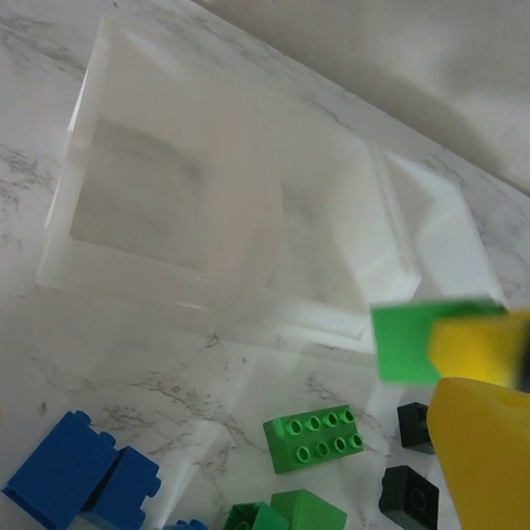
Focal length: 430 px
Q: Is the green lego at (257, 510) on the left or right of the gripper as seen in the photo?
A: For the green lego at (257, 510), it's right.
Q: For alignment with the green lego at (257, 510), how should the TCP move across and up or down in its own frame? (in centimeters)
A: In gripper coordinates, pointing the fingers straight at the green lego at (257, 510) calls for a shift of 2.4 cm right and 15.5 cm down.
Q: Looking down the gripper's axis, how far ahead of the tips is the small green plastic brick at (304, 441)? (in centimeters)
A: It's 11.3 cm.
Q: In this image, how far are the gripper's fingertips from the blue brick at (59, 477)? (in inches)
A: Around 5.1 in, I'd say.
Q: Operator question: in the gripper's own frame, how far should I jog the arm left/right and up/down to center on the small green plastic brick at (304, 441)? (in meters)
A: It's 0.057 m right and 0.157 m down in the gripper's frame.
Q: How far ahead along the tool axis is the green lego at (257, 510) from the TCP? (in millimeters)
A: 66 mm from the fingertips.
